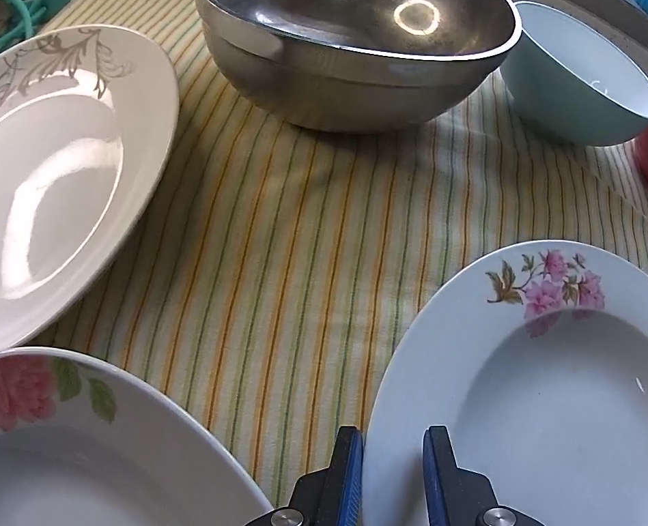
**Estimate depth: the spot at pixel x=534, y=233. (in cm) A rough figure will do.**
approx. 19 cm

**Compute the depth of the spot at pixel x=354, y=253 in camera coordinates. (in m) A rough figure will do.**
approx. 0.17 m

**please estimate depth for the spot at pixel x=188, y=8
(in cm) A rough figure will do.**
approx. 24 cm

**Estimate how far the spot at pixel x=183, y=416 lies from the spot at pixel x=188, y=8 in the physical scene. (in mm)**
approx. 260 mm

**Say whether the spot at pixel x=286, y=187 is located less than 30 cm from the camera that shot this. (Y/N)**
Y

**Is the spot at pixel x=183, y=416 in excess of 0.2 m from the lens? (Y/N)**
N

